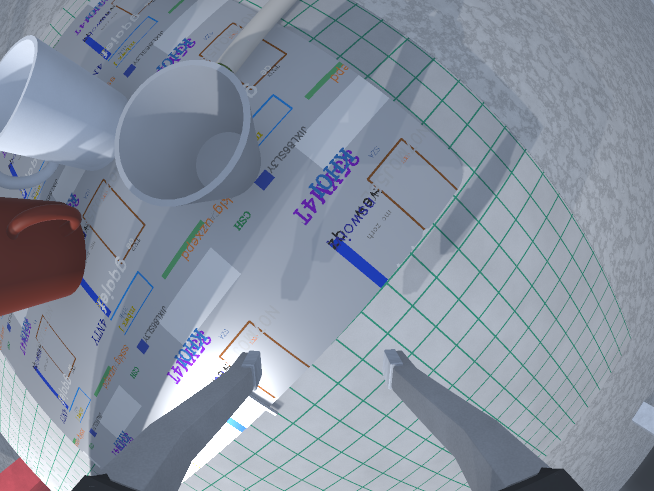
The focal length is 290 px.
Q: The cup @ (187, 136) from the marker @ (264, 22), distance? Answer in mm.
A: Best guess: 101mm.
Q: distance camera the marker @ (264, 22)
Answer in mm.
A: Roughly 159mm.
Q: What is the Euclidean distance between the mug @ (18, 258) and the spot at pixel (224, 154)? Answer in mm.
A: 161mm or so.
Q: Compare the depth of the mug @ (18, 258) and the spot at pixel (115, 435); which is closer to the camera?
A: the mug @ (18, 258)
